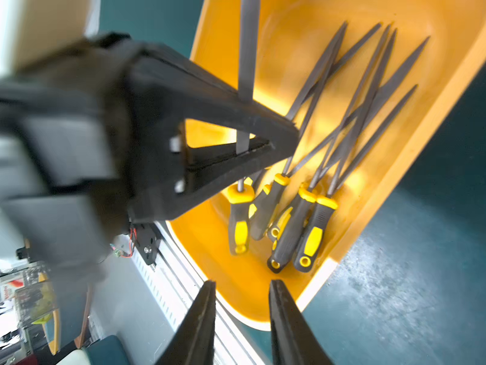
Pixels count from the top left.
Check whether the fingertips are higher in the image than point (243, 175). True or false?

False.

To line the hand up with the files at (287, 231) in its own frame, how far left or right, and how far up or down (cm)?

Right by 4.8cm and down by 3.0cm.

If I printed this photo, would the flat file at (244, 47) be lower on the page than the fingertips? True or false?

False.

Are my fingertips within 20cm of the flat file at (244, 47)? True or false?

True.

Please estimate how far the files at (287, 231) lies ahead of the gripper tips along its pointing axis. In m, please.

About 0.081m.

